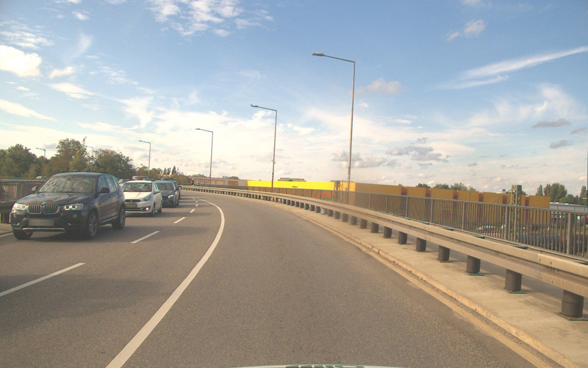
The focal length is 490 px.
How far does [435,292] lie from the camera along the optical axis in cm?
706

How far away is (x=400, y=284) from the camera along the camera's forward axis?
7.43 metres

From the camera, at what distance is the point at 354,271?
28.4ft

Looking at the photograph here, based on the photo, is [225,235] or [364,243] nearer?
[364,243]

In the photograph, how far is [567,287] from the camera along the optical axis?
5.22m

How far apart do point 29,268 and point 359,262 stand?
5.96m

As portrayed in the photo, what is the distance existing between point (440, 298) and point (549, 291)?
1627mm

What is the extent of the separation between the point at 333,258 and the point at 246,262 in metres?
1.88

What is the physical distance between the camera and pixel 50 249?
1089 cm

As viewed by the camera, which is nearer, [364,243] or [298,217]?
[364,243]

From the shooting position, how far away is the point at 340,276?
8141 millimetres

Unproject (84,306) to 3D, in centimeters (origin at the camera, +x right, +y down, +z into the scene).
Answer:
(-261, 145, 601)

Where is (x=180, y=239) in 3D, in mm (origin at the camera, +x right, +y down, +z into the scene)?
(-3173, 1472, 13213)

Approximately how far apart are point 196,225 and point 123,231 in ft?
9.43

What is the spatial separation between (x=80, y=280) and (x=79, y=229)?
17.1ft

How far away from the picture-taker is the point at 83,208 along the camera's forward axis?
40.1 ft

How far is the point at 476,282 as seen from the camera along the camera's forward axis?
7.41 m

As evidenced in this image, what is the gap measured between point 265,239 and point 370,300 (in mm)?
7040

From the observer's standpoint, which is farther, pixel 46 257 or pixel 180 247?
pixel 180 247

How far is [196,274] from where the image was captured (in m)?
8.08

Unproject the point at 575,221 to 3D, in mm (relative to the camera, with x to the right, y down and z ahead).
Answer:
(5561, 781, 9935)

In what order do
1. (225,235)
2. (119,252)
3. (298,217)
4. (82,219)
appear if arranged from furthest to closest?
(298,217), (225,235), (82,219), (119,252)

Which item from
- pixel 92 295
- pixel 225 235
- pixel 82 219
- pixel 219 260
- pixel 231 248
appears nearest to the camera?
pixel 92 295
